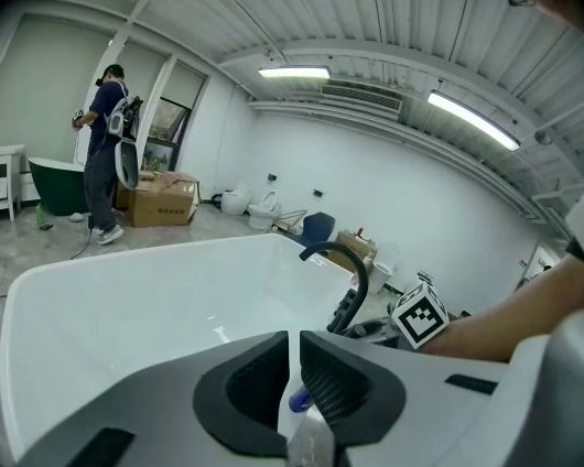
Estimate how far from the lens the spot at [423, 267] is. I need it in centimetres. 241.9 cm
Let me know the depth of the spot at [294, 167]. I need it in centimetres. 336.9 cm
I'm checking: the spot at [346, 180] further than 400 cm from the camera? no
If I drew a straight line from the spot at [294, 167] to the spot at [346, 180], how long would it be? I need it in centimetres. 110.0 cm
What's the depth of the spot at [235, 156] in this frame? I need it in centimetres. 375.4 cm
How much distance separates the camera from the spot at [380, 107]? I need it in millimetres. 1979 mm
